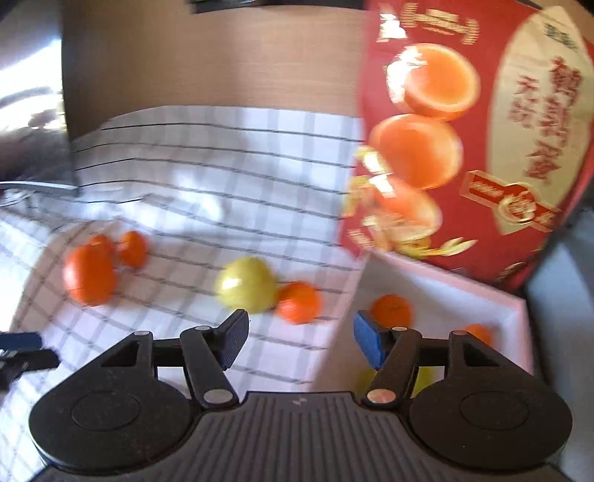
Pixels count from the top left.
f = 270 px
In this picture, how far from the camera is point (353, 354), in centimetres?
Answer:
That's 25.8 centimetres.
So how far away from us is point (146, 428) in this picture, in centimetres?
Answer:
Depth: 4.1 centimetres.
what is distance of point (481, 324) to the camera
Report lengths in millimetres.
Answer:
Roughly 260 millimetres.
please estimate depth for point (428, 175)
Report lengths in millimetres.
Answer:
The camera is 232 millimetres from point (428, 175).
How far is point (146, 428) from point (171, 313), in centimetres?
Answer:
Around 27.2 centimetres.
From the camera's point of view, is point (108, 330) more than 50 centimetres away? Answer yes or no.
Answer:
No
